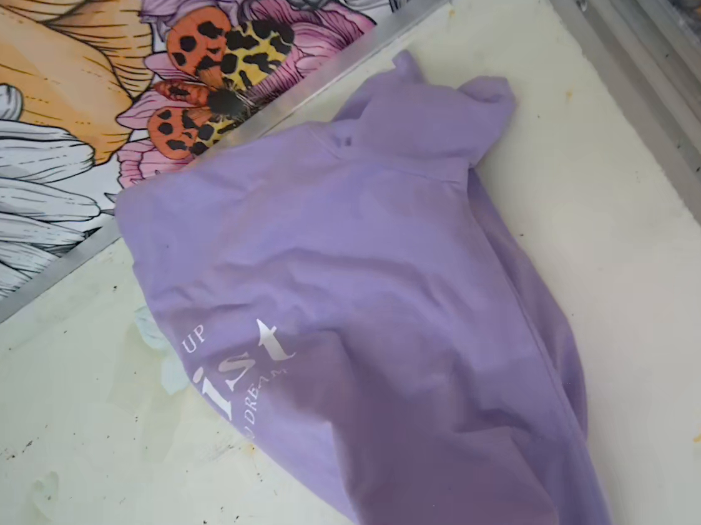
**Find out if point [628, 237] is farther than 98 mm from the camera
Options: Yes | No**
Yes

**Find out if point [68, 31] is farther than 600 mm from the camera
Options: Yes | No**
No

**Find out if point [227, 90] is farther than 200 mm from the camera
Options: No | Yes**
Yes

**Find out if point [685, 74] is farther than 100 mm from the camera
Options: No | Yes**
Yes

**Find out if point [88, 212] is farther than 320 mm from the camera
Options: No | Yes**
Yes

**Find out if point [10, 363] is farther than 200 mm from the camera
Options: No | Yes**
Yes

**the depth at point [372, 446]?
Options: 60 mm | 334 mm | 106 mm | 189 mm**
189 mm

